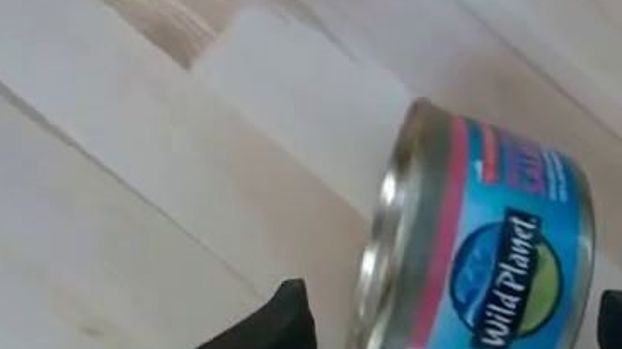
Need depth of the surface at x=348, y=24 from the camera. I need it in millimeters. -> 194 mm.
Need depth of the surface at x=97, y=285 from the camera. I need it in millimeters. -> 208 mm.
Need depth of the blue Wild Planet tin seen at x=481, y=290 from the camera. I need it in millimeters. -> 108 mm.
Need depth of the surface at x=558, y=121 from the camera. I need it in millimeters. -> 183 mm.
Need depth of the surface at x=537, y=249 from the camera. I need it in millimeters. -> 109 mm.
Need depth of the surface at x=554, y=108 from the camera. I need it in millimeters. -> 183 mm.
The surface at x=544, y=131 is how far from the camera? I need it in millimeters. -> 183 mm.
